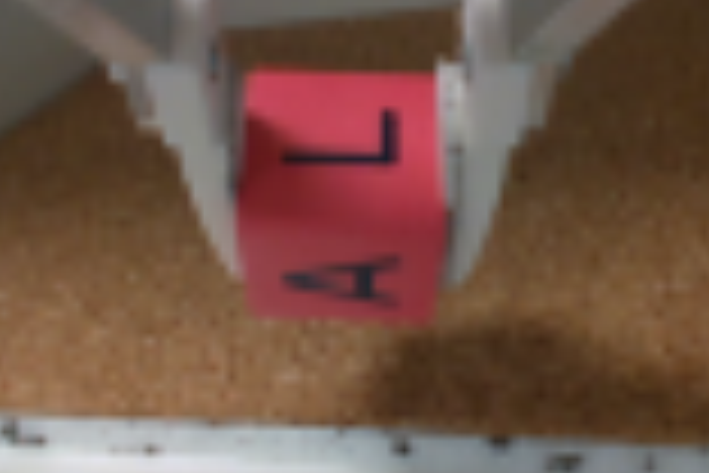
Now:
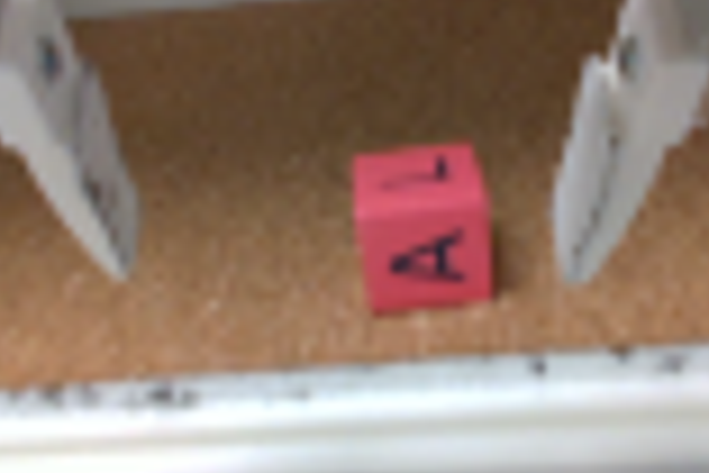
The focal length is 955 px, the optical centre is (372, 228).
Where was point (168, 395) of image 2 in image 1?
[13, 432]
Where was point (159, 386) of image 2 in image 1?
[6, 422]
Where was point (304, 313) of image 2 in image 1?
[179, 353]
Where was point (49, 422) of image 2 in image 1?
out of view
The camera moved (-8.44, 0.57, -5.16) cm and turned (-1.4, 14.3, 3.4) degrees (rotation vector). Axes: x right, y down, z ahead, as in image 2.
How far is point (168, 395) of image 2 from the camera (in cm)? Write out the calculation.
In image 1: (13, 432)
Lens distortion: small
Without the rotation = (13, 432) rotated by (1.4, -14.3, -3.4) degrees = (-276, 465)
Disparity in x = -276 - 168 = -444 px
Pixels from centre = -276 - 372 = -648 px
Depth = (focal length × move right - pixels from centre × move ahead) / disparity = (955 × (-8.44) - (-648) × (-5.16)) / (-444) = (-8060.2 - 3343.68) / (-444) = -11403.88 / (-444) = 25.7 cm
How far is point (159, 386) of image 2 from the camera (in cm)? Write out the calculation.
In image 1: (6, 422)
Lens distortion: small
Without the rotation = (6, 422) rotated by (1.4, -14.3, -3.4) degrees = (-286, 455)
Disparity in x = -286 - 159 = -445 px
Pixels from centre = -286 - 372 = -658 px
Depth = (focal length × move right - pixels from centre × move ahead) / disparity = (955 × (-8.44) - (-658) × (-5.16)) / (-445) = (-8060.2 - 3395.28) / (-445) = -11455.48 / (-445) = 25.7 cm
